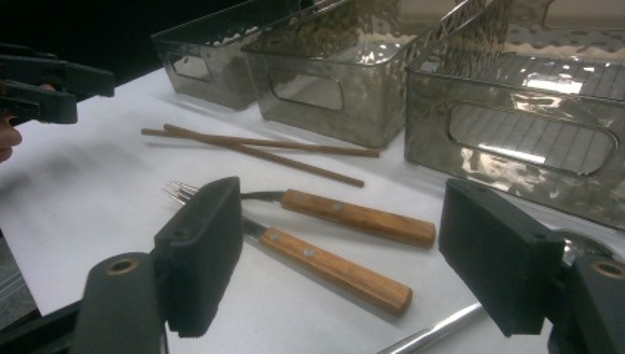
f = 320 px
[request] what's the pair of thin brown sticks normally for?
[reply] They look like chopsticks, which are used for picking up food when eating.
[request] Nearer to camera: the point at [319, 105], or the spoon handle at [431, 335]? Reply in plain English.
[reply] The spoon handle at [431, 335], I think.
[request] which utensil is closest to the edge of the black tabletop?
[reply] The tabletop isn't black, the utensils are lying on a white surface.
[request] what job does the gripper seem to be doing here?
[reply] It looks like it's sorting utensils into the bins.
